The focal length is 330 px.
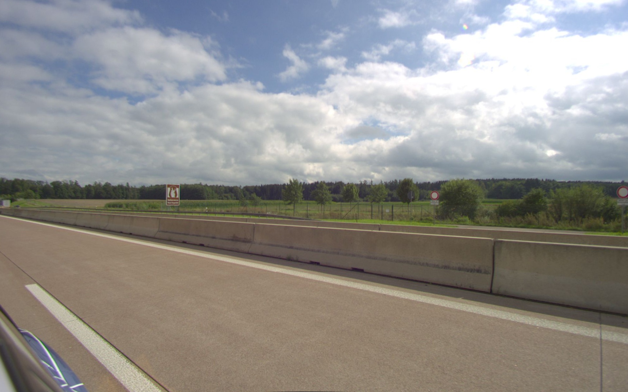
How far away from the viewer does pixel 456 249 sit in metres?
5.49

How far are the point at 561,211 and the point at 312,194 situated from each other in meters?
45.7

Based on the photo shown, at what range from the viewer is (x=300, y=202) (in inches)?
2954

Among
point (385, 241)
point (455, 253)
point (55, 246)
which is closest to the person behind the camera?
point (455, 253)

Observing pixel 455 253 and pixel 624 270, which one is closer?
pixel 624 270

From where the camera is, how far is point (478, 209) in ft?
199

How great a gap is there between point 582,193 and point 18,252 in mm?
69064

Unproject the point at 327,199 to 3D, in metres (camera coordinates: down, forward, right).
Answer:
(1.06, 73.43, 4.10)

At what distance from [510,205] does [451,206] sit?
9999 millimetres

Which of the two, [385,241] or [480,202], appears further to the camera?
[480,202]

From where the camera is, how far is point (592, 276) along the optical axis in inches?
171

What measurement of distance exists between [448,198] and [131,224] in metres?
57.7

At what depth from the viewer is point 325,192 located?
72.4m

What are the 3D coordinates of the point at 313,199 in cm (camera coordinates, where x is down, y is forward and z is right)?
(108, 7368, 102)

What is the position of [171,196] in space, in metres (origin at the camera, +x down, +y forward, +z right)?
(0.19, 57.14, -24.16)

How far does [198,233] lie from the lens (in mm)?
11056

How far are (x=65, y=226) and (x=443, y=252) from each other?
23.9m

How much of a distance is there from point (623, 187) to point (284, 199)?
2330 inches

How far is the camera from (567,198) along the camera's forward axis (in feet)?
176

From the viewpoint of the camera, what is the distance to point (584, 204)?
51702 millimetres

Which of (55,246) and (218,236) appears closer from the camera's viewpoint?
(218,236)

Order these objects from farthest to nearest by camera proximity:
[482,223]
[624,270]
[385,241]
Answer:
[482,223], [385,241], [624,270]

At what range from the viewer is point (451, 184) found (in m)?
62.0
